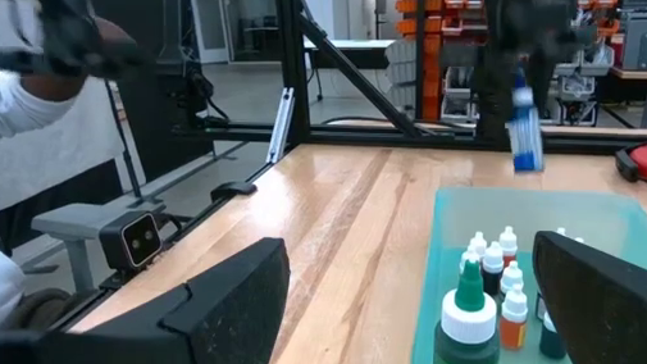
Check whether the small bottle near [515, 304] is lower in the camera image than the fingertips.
yes
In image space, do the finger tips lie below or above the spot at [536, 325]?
above
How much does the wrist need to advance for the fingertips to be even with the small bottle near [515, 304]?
146 mm
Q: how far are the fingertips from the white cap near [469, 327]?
121 mm
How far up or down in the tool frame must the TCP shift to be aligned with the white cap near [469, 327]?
down: 88 mm
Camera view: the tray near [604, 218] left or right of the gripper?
right
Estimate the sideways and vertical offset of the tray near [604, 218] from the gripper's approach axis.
right: 208 mm / down: 118 mm
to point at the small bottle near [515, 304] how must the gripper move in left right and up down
right: 91 mm / down: 131 mm
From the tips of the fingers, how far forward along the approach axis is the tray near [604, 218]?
255 mm
